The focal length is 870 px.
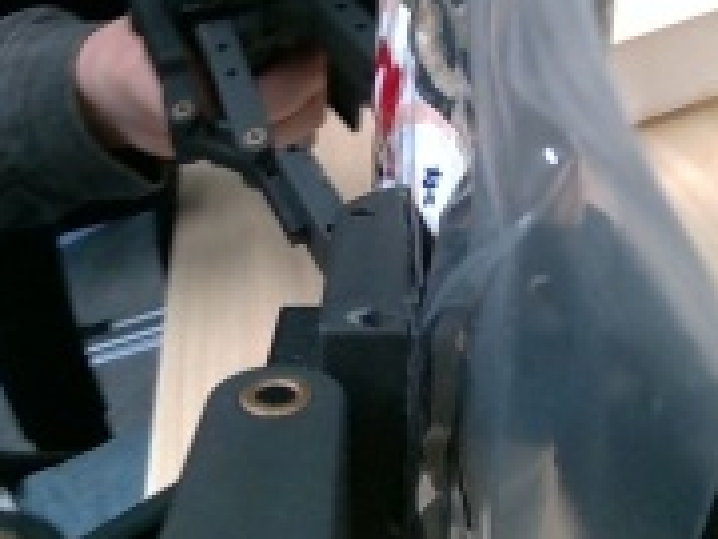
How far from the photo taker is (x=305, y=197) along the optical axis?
0.747 ft

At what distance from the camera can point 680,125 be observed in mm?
369

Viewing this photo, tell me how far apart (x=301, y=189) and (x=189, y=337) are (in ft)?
0.533

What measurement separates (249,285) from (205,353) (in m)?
0.040

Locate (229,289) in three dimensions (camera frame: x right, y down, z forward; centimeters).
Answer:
(-5.7, 0.8, 38.7)

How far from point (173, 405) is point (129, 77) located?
126 mm

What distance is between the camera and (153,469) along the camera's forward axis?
324mm

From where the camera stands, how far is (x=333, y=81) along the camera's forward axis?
283 mm

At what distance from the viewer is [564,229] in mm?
65

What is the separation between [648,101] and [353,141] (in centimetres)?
14.8

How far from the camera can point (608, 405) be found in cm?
6.7

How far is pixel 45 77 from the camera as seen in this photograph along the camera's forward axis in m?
0.352

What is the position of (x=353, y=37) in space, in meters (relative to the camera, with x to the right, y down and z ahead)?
(-0.002, -0.071, 0.262)

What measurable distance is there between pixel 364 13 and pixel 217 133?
62 millimetres

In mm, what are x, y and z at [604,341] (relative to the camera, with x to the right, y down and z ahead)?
(19, 5, 66)

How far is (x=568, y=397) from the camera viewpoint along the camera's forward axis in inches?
2.64

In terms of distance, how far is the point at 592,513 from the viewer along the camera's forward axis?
0.070 m
